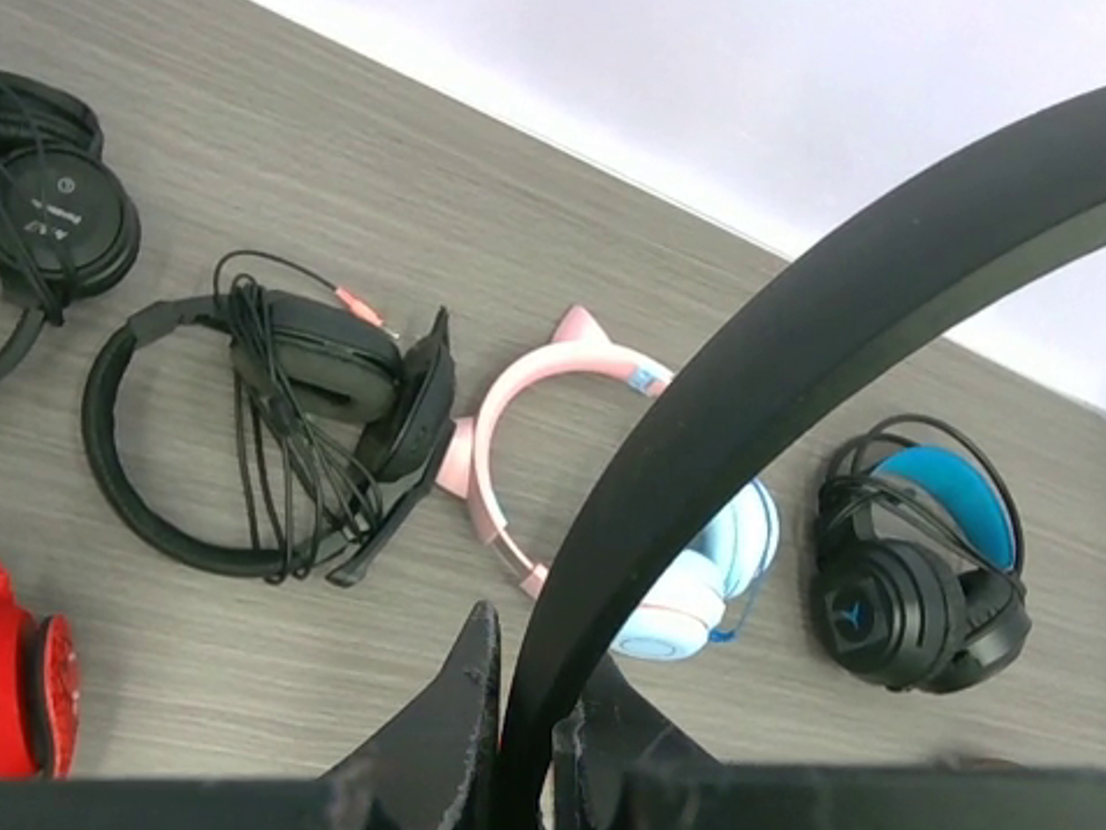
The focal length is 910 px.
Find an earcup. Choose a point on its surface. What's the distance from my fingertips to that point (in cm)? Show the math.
Where the fingertips would meet: pixel (535, 628), depth ≈ 14.9 cm
Earcup: pixel (680, 610), depth ≈ 51.8 cm
Ahead = object depth - fingertip depth = 51.8 - 14.9 = 36.9 cm
Right of the fingertips ≈ 7.4 cm
Down from the fingertips ≈ 3.5 cm
Straight-line distance = √(ahead² + right² + down²) = √(36.9² + 7.4² + 3.5²) = 37.8 cm
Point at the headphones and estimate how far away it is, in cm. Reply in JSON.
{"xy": [52, 212], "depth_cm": 42.5}
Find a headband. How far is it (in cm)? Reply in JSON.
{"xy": [583, 348], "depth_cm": 58.6}
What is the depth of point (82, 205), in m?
0.43
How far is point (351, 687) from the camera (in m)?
0.50
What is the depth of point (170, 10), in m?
0.54
